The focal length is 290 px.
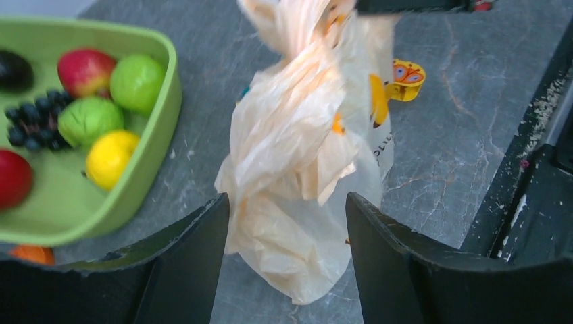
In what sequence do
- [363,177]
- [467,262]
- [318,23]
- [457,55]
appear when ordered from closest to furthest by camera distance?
[467,262] → [318,23] → [363,177] → [457,55]

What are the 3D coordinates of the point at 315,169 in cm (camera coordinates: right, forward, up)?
(1.3, 16.0, -0.3)

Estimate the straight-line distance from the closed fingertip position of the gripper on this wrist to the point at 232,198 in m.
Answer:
0.03

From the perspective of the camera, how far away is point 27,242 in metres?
0.27

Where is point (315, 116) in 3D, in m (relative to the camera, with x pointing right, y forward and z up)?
(0.012, 0.149, 0.024)

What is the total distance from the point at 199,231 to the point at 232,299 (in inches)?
9.63

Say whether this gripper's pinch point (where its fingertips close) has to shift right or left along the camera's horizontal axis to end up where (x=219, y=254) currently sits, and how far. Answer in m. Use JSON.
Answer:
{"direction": "left", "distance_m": 0.029}

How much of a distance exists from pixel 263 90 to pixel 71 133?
30.6cm

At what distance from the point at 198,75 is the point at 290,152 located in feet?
1.14

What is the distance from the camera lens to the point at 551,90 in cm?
38.4

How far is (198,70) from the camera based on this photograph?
0.44 m

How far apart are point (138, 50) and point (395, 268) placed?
0.43 metres

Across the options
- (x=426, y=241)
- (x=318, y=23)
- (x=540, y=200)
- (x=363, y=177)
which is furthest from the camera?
(x=540, y=200)

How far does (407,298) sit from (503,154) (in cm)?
36.3

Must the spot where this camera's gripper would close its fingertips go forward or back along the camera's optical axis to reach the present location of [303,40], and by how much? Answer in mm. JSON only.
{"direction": "forward", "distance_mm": 22}

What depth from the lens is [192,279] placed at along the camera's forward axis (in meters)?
0.09

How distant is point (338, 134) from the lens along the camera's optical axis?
0.16 metres

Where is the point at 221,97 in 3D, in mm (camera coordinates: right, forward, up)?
(-99, 419, 94)

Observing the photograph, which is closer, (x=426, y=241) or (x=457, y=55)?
(x=426, y=241)

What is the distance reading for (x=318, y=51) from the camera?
0.16 metres

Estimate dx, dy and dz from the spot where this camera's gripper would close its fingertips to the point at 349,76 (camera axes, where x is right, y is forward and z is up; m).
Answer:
(0.044, 0.062, 0.081)

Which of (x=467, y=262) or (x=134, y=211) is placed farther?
(x=134, y=211)

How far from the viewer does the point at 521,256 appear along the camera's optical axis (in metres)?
0.30

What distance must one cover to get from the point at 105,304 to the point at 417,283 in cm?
6.5

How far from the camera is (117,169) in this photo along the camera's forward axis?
31.6 centimetres

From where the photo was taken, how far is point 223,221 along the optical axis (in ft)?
0.44

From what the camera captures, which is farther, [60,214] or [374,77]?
[60,214]
